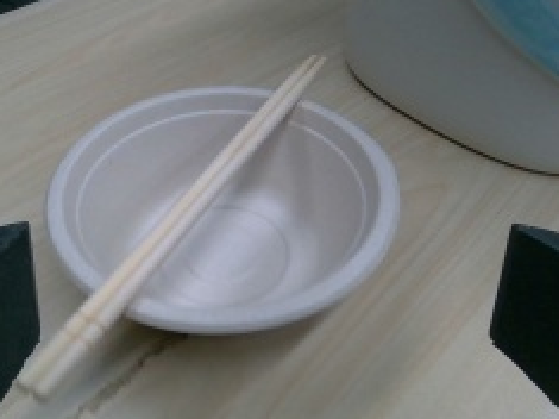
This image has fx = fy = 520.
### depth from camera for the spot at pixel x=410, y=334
roughly 20.8 cm

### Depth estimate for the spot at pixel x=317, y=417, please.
roughly 18.1 cm

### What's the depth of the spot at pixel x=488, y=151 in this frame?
roughly 28.3 cm

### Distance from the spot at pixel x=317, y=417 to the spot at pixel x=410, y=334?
roughly 5.2 cm

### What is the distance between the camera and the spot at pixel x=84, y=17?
roughly 40.0 cm

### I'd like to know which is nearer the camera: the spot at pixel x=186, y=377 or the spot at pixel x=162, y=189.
the spot at pixel x=186, y=377

